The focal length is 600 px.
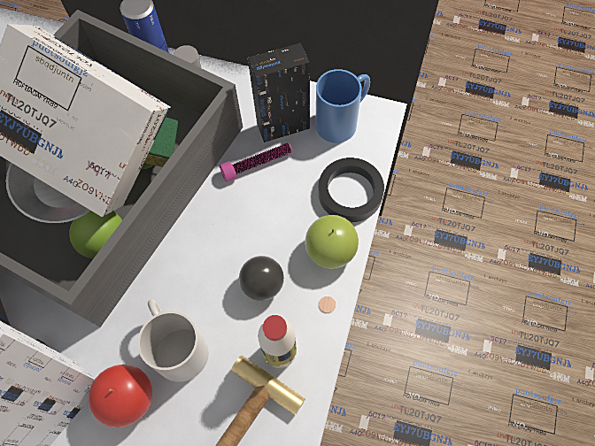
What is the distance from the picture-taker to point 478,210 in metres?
1.968

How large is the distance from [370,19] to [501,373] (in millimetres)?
1129

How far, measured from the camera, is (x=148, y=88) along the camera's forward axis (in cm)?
106.6

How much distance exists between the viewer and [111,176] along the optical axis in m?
0.816

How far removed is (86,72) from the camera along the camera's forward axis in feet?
2.561

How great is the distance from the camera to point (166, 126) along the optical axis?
92.3 cm

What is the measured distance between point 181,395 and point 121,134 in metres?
0.371

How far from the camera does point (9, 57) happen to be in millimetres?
796

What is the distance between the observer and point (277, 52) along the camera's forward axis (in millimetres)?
877

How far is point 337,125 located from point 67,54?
0.408 meters

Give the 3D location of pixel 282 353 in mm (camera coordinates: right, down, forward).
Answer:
(-19, 170, 779)

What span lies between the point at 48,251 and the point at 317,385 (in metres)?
0.463

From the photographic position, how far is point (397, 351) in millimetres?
1782

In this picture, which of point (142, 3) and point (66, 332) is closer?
point (66, 332)

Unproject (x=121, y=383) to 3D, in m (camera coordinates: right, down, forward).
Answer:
(-0.228, 0.209, 0.790)

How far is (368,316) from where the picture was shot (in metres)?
1.829

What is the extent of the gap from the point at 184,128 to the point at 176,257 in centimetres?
23.5

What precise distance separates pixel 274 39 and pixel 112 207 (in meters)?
0.644

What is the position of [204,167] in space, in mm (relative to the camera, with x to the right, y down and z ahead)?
(-149, -89, 965)
